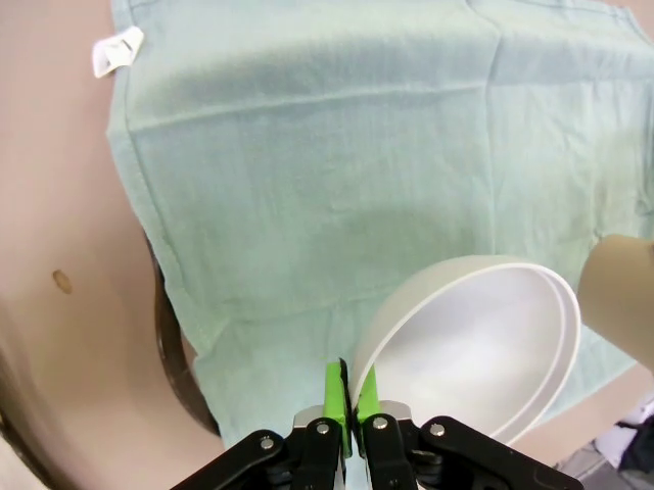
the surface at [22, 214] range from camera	16.2cm
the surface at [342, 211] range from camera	19.2cm
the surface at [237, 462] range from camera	8.4cm
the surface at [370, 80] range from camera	16.5cm
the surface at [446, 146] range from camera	18.9cm
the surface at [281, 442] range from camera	9.2cm
